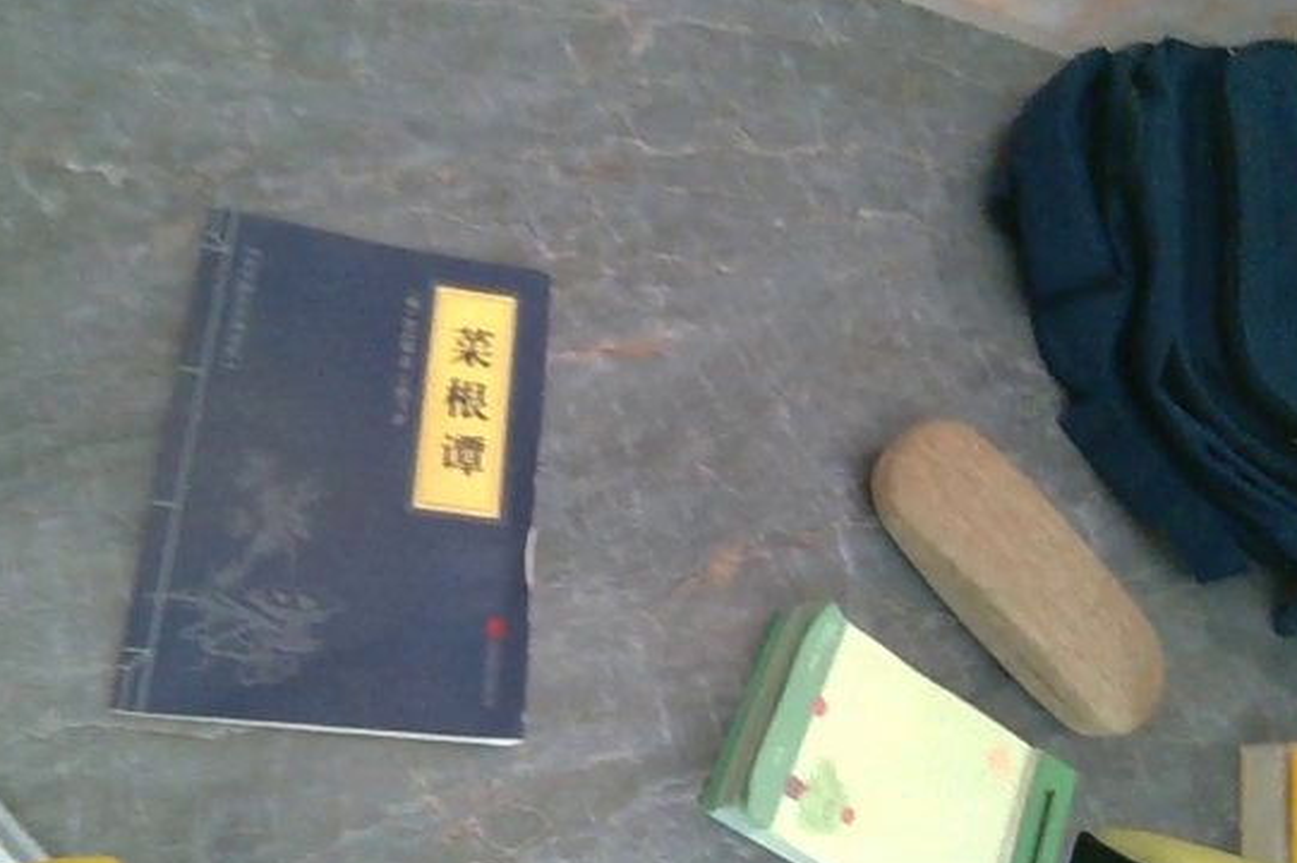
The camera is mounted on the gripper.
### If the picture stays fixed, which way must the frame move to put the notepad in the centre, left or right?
right

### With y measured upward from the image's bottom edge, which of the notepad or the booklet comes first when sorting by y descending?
the booklet

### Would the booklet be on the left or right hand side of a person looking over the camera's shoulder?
left

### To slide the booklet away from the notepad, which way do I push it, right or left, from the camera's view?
left

